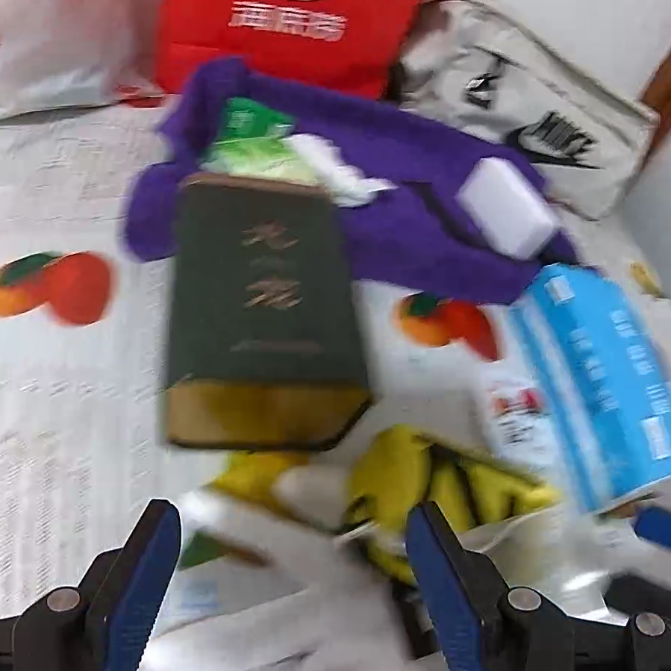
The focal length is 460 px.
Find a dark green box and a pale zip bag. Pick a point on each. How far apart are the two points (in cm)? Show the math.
Dark green box: pixel (260, 315), depth ~ 16.6 cm
Pale zip bag: pixel (533, 97), depth ~ 34.9 cm
Gap across the image ~ 37.5 cm
Depth gap = 34.9 - 16.6 = 18.3 cm
Total distance = sqrt(gap across the image**2 + depth gap**2) = sqrt(37.5**2 + 18.3**2) = 41.7 cm
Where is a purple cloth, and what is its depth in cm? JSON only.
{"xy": [397, 202], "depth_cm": 33.1}
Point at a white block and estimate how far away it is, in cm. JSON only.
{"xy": [507, 210], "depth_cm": 31.7}
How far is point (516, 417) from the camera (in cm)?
25.3
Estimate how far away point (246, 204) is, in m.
0.195
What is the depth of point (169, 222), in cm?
22.9
